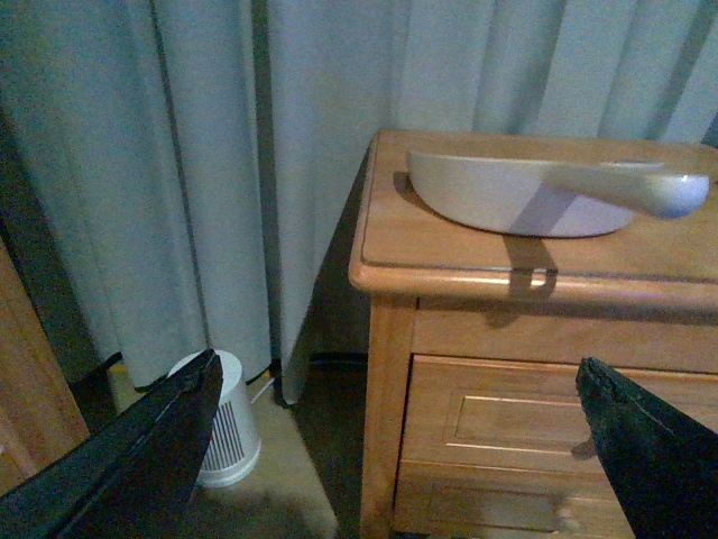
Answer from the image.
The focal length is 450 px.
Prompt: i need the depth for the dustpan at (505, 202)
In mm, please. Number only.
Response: 338

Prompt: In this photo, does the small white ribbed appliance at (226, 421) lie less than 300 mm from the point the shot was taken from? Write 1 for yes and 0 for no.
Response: 0

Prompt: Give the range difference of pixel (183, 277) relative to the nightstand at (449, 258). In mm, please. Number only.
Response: 402

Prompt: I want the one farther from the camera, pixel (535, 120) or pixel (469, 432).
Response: pixel (535, 120)

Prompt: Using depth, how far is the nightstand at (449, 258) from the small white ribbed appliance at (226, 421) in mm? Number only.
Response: 484

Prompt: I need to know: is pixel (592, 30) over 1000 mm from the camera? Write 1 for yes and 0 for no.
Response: 0

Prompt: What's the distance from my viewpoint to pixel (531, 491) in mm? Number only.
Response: 452

